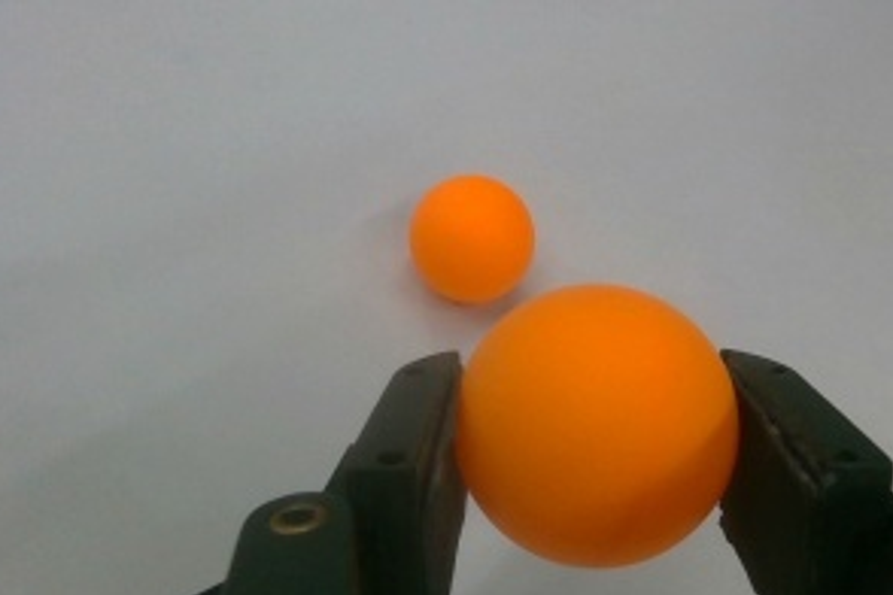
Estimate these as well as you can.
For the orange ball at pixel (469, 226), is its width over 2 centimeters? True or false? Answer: true
